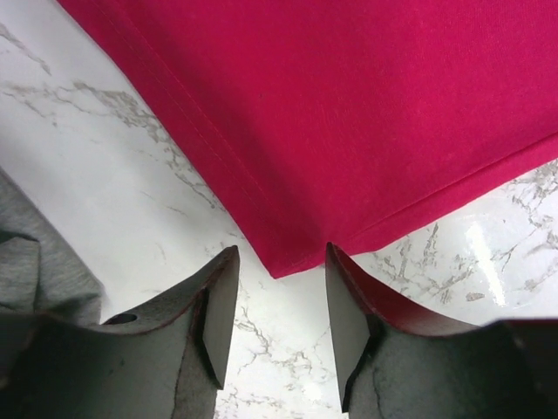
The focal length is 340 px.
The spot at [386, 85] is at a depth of 13.3 centimeters.
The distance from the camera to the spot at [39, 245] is 15.4 centimeters.
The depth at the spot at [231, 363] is 20.5 centimeters.
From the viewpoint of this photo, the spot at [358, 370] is 8.1 centimeters away.
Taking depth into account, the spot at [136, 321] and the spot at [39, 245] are 11.7 centimeters apart.
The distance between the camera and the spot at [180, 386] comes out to 6.6 centimeters.
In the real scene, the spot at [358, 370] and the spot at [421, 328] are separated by 2.4 centimeters, point to point.
